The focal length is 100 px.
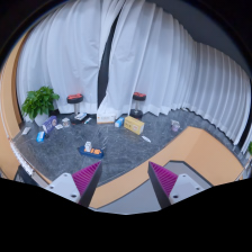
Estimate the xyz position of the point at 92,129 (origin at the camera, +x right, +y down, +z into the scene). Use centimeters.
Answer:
(-29.8, 3.8, 84.9)

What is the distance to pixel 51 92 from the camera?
2.262 feet

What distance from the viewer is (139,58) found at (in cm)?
71.6

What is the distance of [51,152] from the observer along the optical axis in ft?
1.80

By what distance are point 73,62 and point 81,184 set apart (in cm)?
85.9

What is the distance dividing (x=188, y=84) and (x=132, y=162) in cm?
164.8

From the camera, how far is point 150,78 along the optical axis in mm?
928

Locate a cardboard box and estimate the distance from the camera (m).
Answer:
(134, 125), 0.856 m

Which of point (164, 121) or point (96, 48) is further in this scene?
point (164, 121)

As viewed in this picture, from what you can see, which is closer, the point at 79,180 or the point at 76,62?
the point at 79,180

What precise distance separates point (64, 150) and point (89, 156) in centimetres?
20.7

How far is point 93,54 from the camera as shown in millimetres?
600

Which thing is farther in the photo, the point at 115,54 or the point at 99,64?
the point at 99,64

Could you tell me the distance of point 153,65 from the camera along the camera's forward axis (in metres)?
0.83

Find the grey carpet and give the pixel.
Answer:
[124, 141]

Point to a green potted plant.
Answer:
(42,104)

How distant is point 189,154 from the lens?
57.78 inches

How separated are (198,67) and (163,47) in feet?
3.38

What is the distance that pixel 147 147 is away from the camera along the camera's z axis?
2.446 ft

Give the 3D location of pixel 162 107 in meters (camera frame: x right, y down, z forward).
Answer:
(0.482, -0.241, 1.229)
